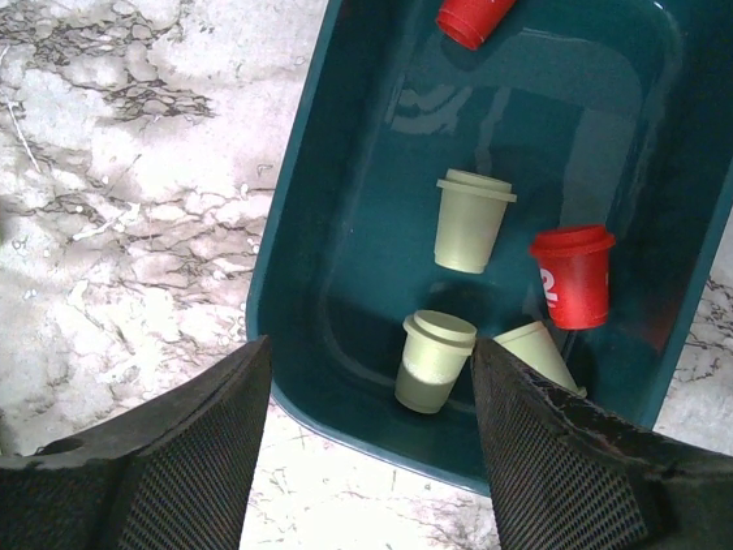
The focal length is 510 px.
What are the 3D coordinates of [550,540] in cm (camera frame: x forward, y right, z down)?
(8.0, 3.0, 4.3)

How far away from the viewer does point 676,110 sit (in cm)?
22.9

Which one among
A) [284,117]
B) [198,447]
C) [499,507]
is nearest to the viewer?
[198,447]

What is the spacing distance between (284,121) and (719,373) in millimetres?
252

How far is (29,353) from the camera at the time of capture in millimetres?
309

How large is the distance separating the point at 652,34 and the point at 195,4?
0.777 ft

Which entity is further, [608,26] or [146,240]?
[146,240]

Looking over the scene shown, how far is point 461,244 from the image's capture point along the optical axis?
0.230m

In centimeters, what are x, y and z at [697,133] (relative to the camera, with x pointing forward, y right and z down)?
(20.6, 13.6, -5.8)

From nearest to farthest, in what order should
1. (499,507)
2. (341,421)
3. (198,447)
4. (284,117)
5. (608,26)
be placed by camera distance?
(198,447) → (499,507) → (341,421) → (608,26) → (284,117)

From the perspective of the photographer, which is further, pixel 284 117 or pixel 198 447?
pixel 284 117

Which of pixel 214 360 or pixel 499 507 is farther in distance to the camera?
pixel 214 360

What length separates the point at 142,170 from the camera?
294 millimetres

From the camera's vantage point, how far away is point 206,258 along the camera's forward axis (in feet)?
0.941

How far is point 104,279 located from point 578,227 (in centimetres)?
25.8

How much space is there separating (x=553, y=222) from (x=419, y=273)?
2.75 inches

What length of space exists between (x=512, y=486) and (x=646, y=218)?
0.176m

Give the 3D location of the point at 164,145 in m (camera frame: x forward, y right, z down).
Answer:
(0.292, -0.114, -0.073)

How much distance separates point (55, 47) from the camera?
0.305m

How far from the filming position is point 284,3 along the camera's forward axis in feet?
0.913

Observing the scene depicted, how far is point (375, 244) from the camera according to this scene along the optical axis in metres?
0.264

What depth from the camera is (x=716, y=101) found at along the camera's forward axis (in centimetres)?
19.8

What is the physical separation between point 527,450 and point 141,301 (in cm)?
25.8
